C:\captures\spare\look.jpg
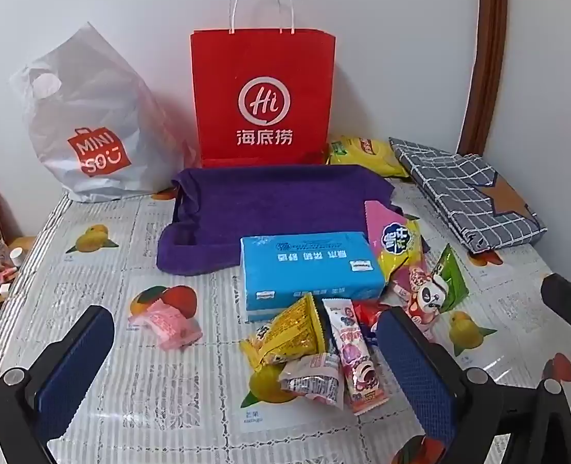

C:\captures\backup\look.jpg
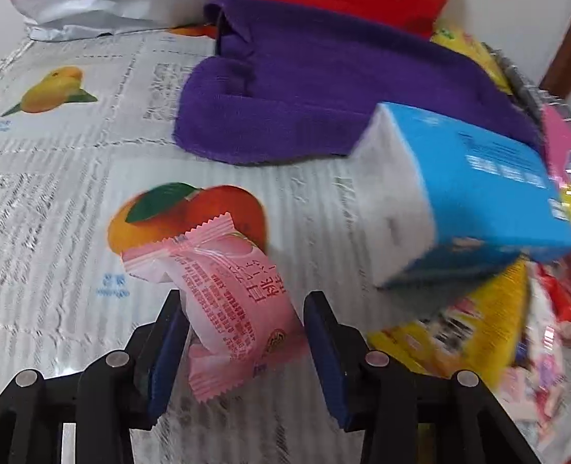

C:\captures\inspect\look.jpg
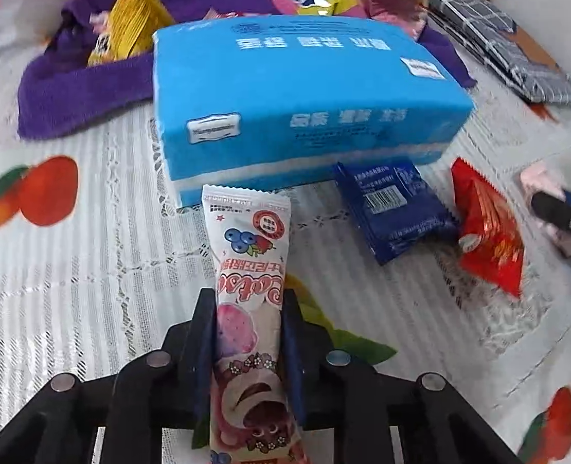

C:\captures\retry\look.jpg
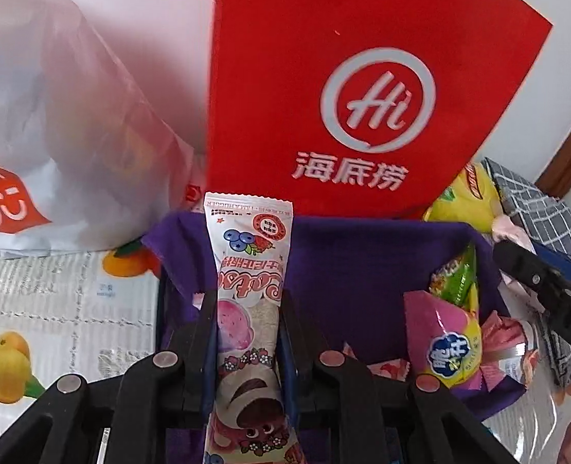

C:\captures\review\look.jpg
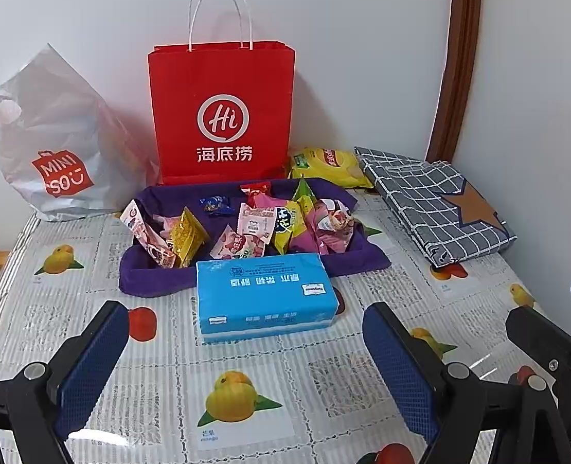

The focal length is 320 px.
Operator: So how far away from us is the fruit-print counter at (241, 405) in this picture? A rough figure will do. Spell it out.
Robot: twenty-nine centimetres
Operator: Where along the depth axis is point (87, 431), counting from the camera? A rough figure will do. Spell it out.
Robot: twenty-three centimetres
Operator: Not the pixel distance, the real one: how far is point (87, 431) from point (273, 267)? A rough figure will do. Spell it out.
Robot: twenty-nine centimetres
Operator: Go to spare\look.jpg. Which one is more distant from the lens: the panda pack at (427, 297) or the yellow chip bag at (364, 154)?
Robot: the yellow chip bag
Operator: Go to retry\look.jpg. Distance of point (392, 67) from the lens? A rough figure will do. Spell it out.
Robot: seventeen centimetres
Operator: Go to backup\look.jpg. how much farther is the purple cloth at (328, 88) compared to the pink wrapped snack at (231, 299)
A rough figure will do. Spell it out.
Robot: fourteen centimetres
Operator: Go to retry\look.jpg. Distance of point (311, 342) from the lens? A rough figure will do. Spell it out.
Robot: nine centimetres
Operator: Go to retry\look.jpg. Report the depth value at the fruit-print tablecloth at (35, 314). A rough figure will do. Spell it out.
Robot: twenty centimetres
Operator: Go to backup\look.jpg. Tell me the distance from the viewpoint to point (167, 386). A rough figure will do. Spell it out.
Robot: eight centimetres
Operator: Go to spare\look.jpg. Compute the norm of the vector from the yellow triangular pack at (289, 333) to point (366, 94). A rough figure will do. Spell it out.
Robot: fifty-six centimetres
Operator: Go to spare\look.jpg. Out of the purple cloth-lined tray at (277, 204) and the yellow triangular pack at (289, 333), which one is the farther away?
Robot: the purple cloth-lined tray
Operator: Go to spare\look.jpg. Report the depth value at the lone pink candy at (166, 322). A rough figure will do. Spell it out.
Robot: thirty centimetres
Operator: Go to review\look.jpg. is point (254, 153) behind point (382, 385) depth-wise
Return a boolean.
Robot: true
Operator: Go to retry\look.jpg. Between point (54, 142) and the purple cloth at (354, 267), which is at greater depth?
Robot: the purple cloth at (354, 267)
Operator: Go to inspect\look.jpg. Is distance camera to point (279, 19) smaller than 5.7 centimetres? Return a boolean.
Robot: false
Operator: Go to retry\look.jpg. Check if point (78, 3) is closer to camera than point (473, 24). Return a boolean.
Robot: false
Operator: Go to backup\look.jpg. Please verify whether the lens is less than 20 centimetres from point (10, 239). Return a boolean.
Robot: true
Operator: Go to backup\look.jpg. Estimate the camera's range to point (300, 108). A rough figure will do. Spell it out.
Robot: sixteen centimetres
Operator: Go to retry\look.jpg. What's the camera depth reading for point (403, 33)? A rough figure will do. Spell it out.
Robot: fifteen centimetres
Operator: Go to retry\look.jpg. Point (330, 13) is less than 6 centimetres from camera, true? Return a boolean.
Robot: false
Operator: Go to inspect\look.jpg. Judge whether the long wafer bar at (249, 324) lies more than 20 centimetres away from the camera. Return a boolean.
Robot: false
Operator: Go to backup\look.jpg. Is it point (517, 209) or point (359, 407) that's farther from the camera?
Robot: point (517, 209)
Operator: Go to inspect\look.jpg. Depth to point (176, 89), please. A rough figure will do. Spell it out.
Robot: eleven centimetres
